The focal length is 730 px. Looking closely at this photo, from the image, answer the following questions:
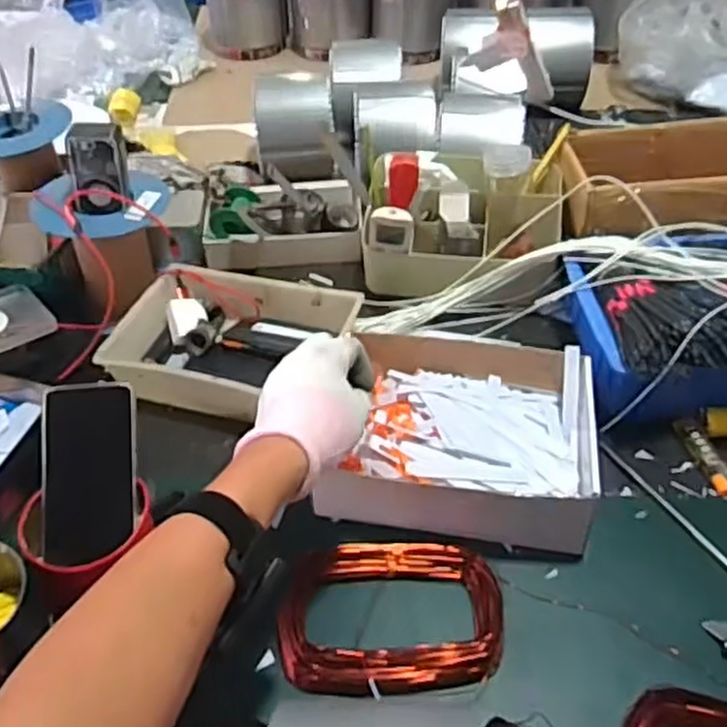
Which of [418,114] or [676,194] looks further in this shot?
[418,114]

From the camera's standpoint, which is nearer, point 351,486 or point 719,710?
point 719,710

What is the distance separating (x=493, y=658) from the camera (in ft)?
1.910

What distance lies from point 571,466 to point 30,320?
62.5 cm

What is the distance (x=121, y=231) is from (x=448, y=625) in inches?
21.23

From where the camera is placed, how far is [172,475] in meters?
0.748

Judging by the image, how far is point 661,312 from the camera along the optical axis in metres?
0.712

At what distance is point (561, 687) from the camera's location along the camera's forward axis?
1.866 feet

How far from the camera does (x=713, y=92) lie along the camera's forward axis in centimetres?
125.2

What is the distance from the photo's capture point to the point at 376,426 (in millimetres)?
700

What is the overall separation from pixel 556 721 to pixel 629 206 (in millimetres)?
556

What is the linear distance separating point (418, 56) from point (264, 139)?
22.68 inches

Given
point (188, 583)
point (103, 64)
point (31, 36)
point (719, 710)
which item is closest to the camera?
point (188, 583)

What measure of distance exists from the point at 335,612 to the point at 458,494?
151 mm

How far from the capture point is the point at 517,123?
925 millimetres

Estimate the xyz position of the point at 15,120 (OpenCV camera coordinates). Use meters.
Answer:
(-0.485, -0.340, 0.985)

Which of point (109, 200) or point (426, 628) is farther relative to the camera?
point (109, 200)

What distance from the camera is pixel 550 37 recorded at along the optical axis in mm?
1192

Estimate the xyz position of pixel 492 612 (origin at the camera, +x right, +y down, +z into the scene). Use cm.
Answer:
(10.2, 19.5, 59.8)

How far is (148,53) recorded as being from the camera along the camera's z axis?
1.390 meters

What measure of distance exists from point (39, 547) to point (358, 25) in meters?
1.218

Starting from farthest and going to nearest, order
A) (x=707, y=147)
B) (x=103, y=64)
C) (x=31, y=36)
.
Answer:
(x=103, y=64) → (x=31, y=36) → (x=707, y=147)

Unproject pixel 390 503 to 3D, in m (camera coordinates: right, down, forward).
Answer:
(0.024, 0.126, 0.680)
